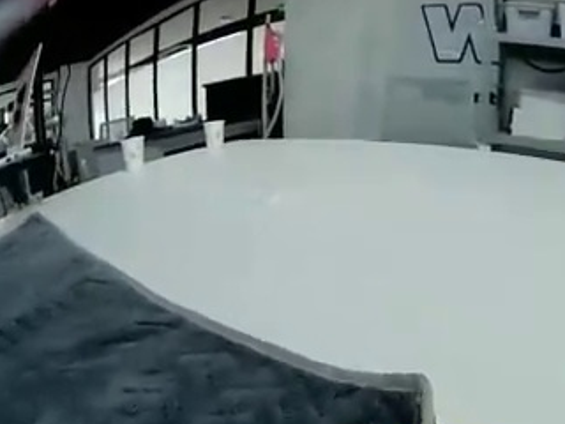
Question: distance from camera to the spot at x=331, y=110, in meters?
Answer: It's roughly 2.728 meters from the lens.

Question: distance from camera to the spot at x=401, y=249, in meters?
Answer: It's roughly 0.286 meters from the lens.

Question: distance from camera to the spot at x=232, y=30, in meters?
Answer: It's roughly 4.083 meters from the lens.

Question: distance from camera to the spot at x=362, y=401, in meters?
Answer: It's roughly 0.134 meters from the lens.

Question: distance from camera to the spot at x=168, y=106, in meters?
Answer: It's roughly 5.068 meters from the lens.

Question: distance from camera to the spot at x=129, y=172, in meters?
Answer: It's roughly 0.958 meters from the lens.

